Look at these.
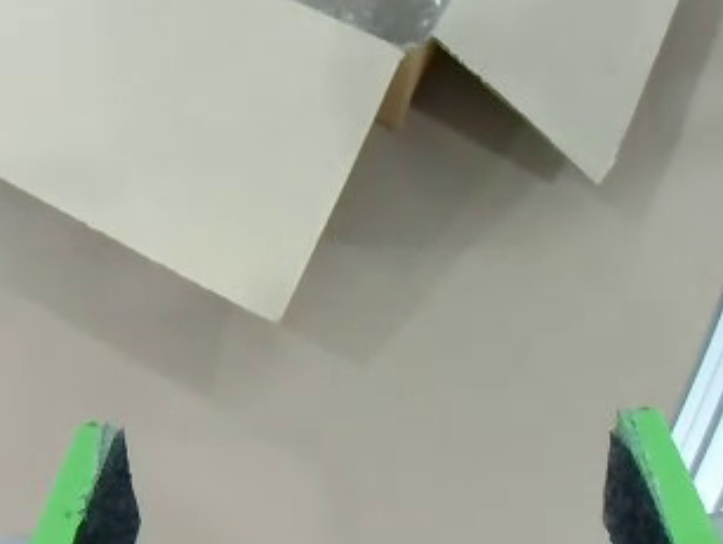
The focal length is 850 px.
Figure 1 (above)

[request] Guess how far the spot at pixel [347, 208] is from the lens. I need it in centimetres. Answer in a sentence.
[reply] The depth is 43.5 centimetres.
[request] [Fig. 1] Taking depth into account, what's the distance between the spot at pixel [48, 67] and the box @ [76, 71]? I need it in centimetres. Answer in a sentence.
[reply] My estimate is 1.5 centimetres.
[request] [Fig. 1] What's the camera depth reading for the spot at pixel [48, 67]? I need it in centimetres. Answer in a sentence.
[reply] It's about 36.4 centimetres away.
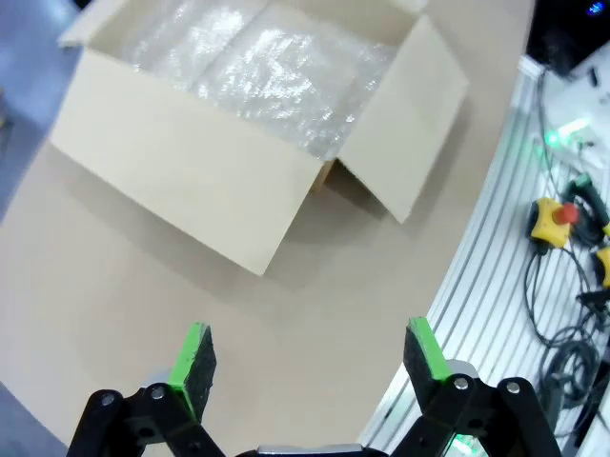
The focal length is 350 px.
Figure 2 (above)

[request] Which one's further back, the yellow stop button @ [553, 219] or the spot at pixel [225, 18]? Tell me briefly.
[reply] the yellow stop button @ [553, 219]
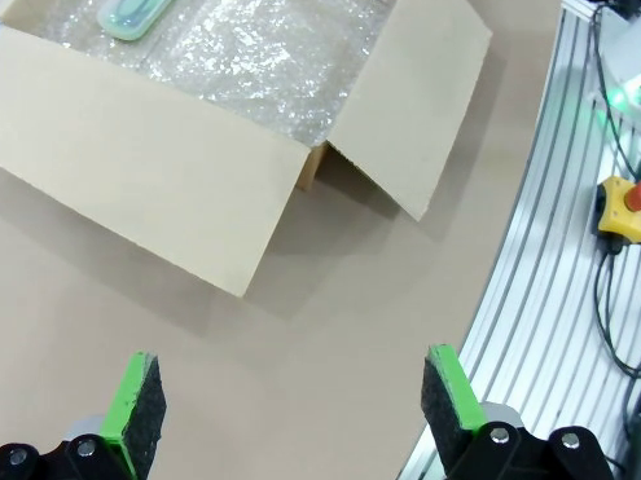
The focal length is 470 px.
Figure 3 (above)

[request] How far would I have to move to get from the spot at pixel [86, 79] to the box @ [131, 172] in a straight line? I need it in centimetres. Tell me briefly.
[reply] approx 9.5 centimetres
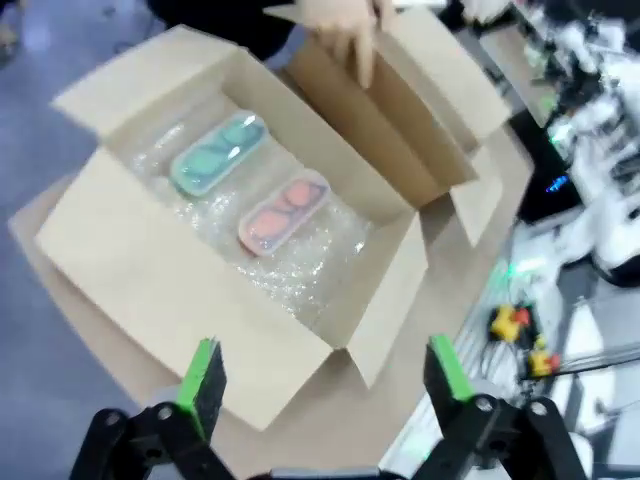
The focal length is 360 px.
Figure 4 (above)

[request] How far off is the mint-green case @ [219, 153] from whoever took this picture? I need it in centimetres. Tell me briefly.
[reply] Somewhere near 48.1 centimetres.
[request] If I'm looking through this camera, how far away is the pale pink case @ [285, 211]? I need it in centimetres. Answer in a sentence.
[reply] I'd say 53.3 centimetres.
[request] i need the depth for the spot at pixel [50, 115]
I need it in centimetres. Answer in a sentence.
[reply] I'd say 118.8 centimetres.
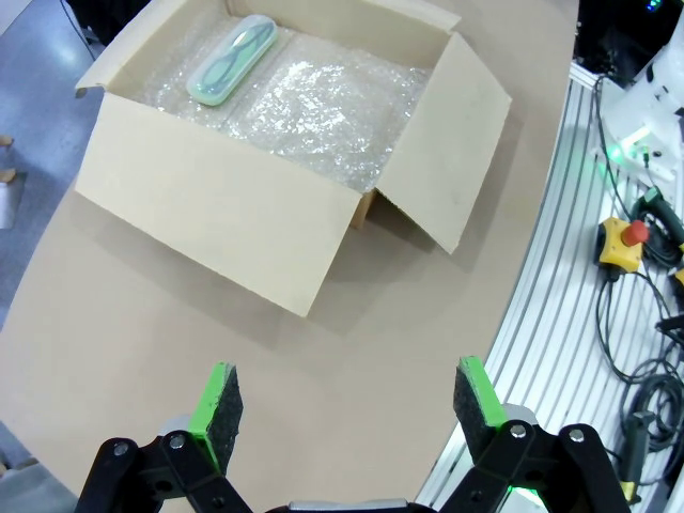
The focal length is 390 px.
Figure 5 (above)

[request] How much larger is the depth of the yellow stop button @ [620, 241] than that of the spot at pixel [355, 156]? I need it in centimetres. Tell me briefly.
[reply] Estimated 9.2 centimetres.
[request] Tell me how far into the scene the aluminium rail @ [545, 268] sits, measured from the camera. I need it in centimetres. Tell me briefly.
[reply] About 59.1 centimetres.
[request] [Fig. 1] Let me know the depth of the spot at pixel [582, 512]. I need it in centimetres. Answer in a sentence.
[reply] That's 41.5 centimetres.
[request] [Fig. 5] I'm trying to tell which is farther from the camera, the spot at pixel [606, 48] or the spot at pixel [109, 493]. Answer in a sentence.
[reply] It would be the spot at pixel [606, 48].
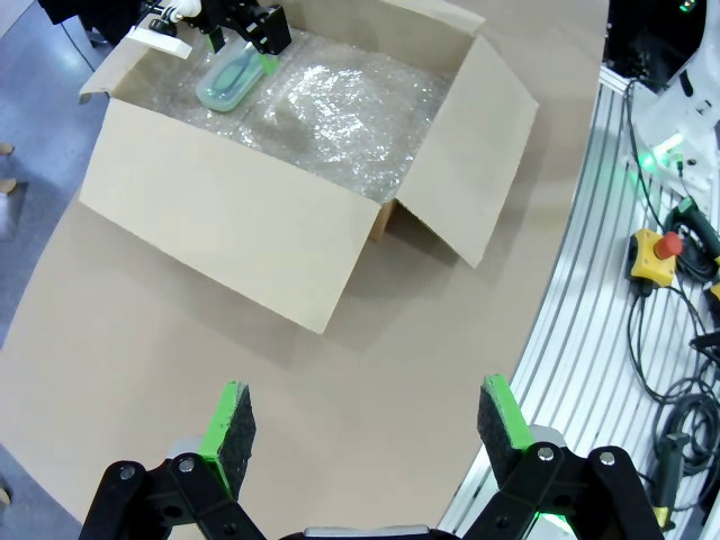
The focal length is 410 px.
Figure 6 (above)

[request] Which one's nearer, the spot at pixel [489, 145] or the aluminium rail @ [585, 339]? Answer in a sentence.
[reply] The spot at pixel [489, 145] is nearer the lens.
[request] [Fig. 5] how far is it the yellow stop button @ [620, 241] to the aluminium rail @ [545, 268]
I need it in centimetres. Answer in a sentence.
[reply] I'd say 15.3 centimetres.
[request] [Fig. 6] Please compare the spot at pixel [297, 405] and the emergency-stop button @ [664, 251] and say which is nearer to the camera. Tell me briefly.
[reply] The spot at pixel [297, 405], I think.
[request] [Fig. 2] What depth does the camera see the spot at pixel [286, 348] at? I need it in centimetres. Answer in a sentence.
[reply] It's about 38.9 centimetres away.
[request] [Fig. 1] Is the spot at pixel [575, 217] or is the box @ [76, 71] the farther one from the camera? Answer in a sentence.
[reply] The spot at pixel [575, 217] sits farther back.
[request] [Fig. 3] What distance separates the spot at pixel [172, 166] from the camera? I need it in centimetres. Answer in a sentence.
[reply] It's about 35.5 centimetres away.
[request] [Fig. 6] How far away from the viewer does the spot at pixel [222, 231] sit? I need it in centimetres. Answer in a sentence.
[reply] The spot at pixel [222, 231] sits about 37.1 centimetres away.
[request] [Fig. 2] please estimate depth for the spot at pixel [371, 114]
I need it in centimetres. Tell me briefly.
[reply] Approximately 32.6 centimetres.
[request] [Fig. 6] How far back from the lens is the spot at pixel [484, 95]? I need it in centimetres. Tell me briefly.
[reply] Depth: 39.6 centimetres.
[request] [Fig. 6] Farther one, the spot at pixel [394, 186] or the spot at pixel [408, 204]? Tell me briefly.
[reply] The spot at pixel [394, 186], by depth.
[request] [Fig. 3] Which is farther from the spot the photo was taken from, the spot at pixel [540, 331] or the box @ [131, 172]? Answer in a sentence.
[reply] I think the spot at pixel [540, 331].
